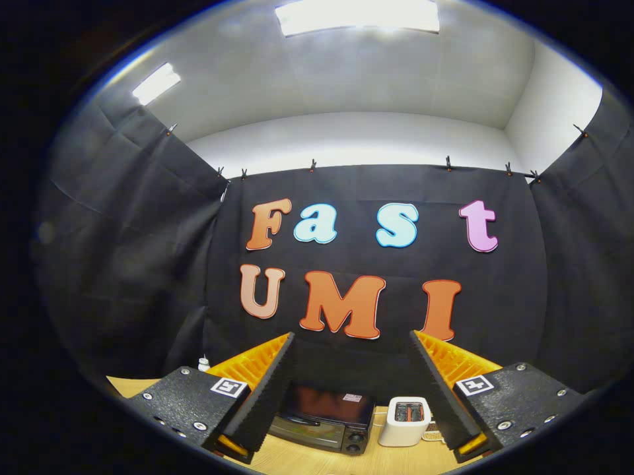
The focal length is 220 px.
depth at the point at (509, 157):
127 centimeters
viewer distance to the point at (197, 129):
207 centimeters
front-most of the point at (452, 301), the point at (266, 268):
the point at (452, 301)
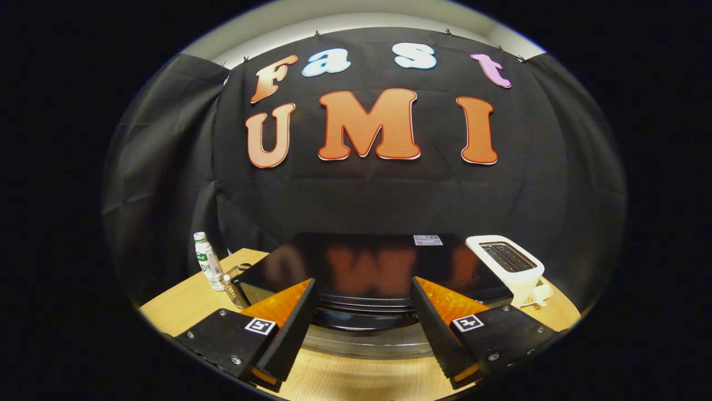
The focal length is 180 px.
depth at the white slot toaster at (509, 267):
21 centimeters
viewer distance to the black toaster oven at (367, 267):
21 centimeters
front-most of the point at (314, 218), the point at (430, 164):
the point at (430, 164)
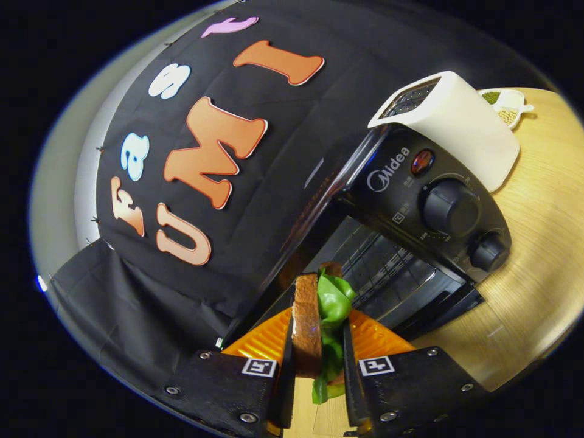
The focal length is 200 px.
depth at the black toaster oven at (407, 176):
9 centimeters
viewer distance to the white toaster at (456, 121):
11 centimeters
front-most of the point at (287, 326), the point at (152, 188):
the point at (287, 326)
